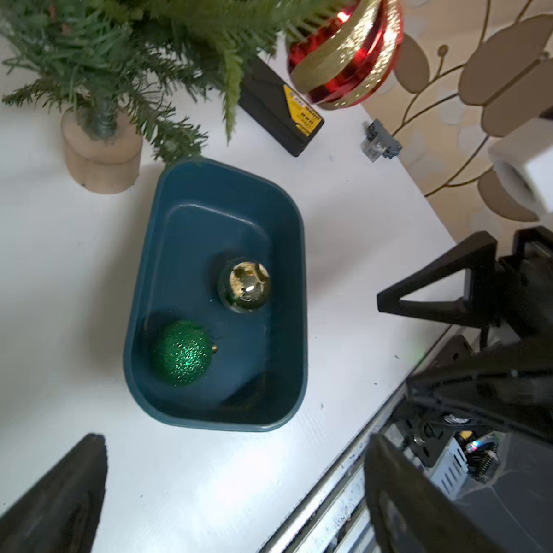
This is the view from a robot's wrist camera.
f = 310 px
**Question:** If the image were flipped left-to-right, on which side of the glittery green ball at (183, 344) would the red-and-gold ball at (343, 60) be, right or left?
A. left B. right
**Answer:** A. left

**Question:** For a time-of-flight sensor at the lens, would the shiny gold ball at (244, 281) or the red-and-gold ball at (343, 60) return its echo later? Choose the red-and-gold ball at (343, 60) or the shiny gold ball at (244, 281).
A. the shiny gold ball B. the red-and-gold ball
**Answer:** A. the shiny gold ball

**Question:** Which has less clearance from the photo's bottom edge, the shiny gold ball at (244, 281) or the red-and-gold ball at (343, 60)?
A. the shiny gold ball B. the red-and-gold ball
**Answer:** A. the shiny gold ball

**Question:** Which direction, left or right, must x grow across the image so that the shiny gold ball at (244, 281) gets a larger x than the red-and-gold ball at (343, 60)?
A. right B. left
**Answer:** B. left

